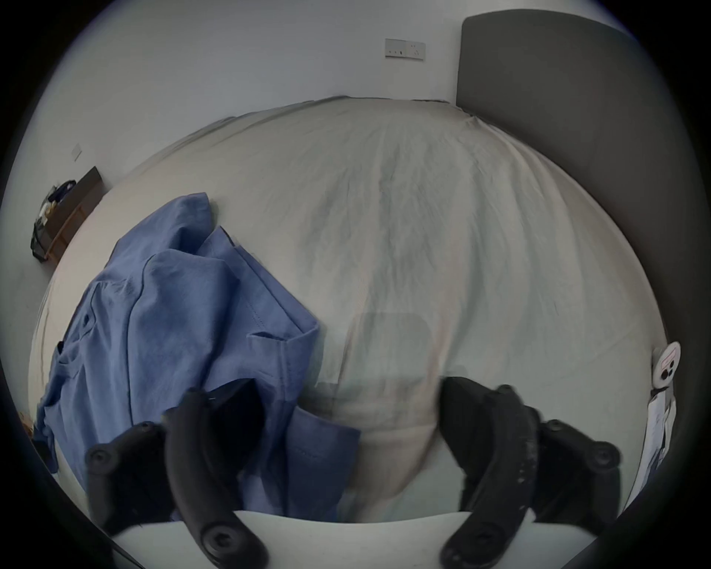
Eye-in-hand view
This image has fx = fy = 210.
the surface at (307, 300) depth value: 0.14 meters
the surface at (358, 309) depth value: 0.13 meters
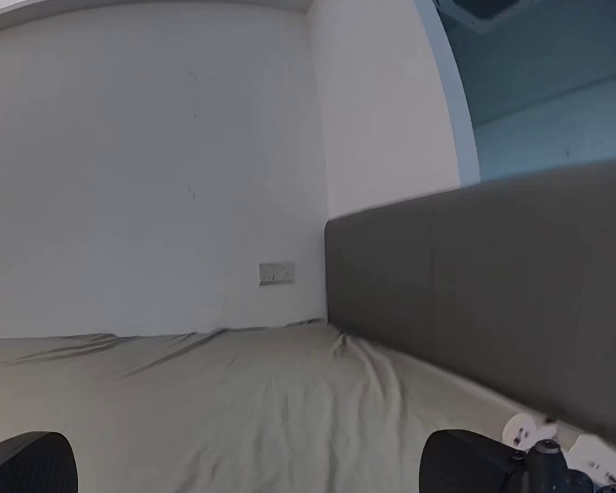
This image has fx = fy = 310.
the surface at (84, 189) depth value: 1.13 meters
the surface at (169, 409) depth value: 0.58 meters
